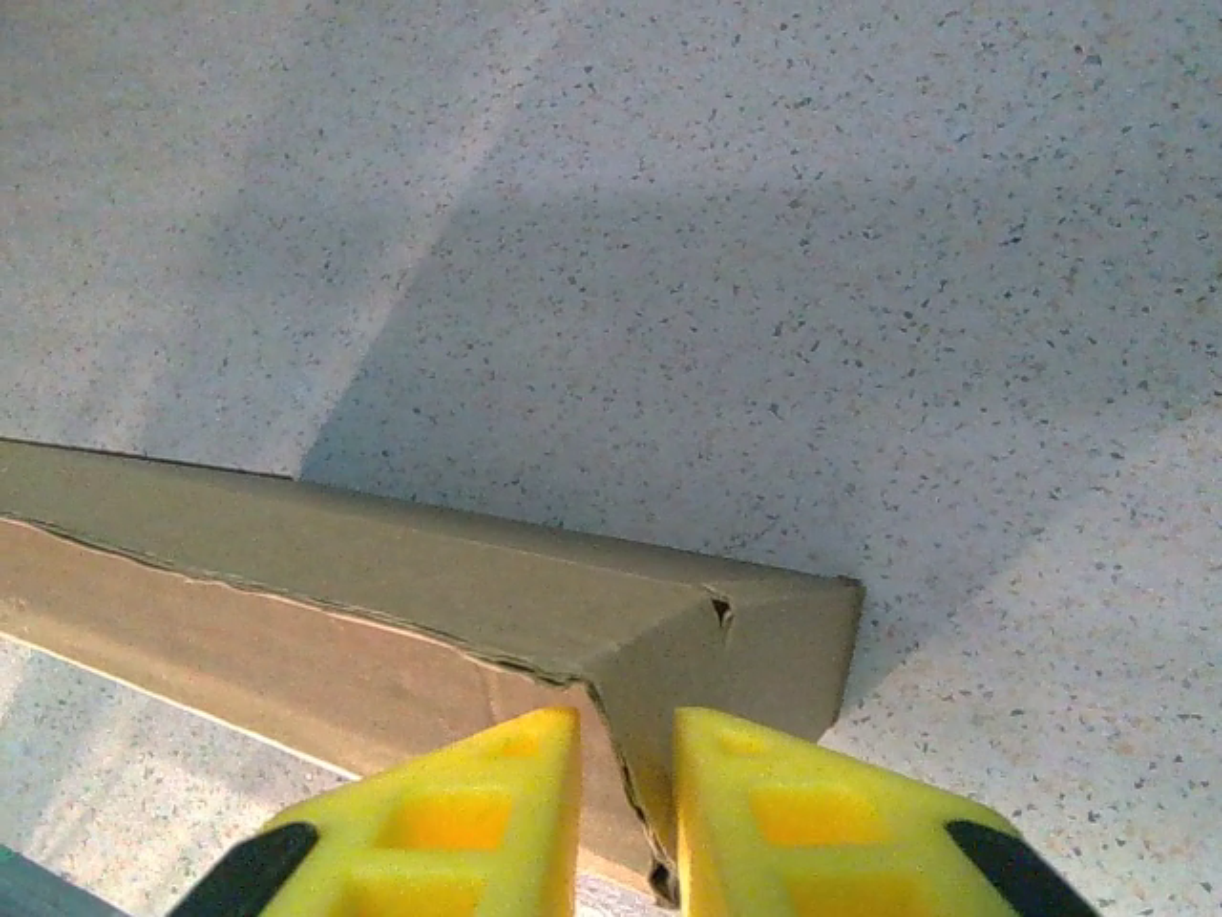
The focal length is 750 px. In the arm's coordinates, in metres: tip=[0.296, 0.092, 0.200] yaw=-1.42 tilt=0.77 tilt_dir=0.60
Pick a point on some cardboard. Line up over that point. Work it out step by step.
Cardboard: at (358, 629)
Spot straight below the gripper: (827, 672)
Error right in the picture: about -0.052 m
Error up in the picture: about 0.015 m
Picture right, in the arm's axes = (cos(yaw), sin(yaw)) = (cos(-1.42), sin(-1.42)) = (0.150, -0.989)
Picture up, in the arm's axes = (-sin(yaw), cos(yaw)) = (0.989, 0.150)
Move = error right * picture right + error up * picture up = -0.052 * (0.150, -0.989) + 0.015 * (0.989, 0.150) = (0.007, 0.054) m
Target = tip + move = (0.296, 0.092) + (0.007, 0.054) = (0.303, 0.146) m
Length of the move = sqrt(0.007^2 + 0.054^2) = 0.054 m
Lined up before moving (within 0.02 m)? 0.054 >= 0.02, so no
